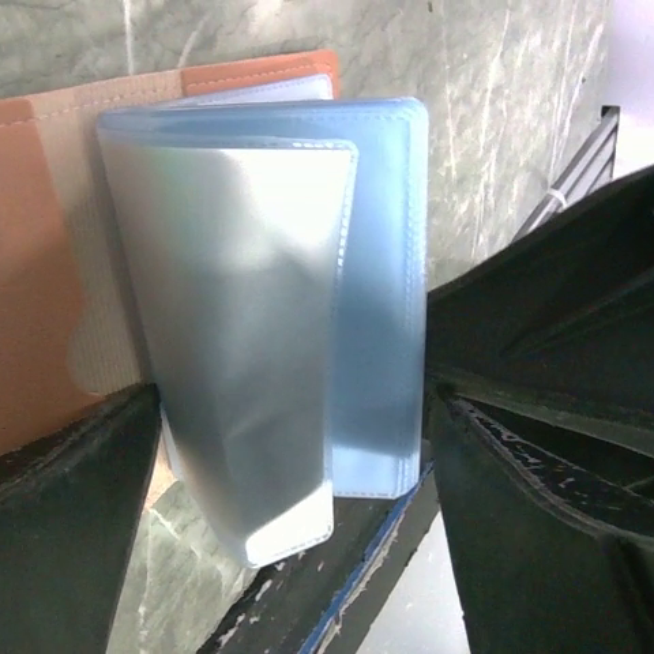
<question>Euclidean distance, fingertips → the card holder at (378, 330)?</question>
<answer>1.3 in, roughly.</answer>
